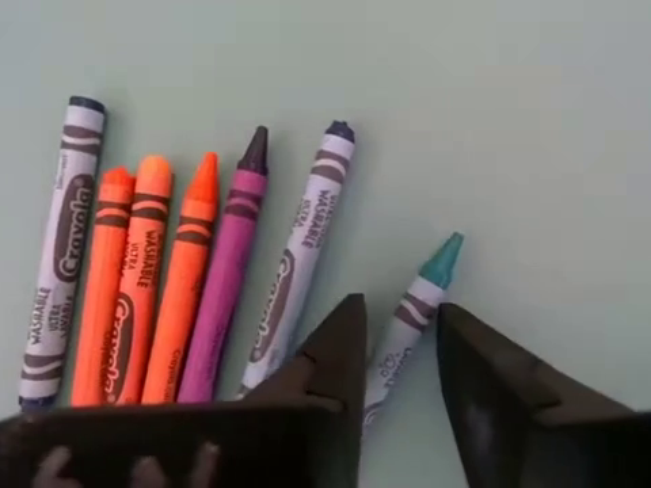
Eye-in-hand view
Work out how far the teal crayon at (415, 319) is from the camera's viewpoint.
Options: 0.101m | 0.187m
0.101m
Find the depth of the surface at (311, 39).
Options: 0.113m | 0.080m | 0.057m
0.113m
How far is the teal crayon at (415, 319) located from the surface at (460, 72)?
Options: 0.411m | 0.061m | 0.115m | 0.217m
0.061m
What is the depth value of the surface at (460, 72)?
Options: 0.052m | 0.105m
0.105m
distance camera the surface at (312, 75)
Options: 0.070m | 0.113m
0.113m
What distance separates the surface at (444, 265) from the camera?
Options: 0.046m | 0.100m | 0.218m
0.100m
